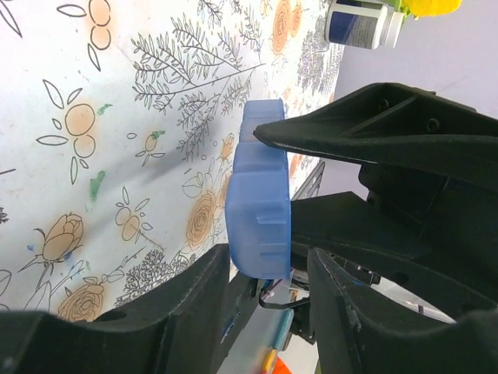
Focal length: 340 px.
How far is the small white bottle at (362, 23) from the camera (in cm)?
40.5
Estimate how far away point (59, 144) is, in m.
0.11
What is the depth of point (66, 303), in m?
0.14
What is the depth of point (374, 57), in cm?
62.9
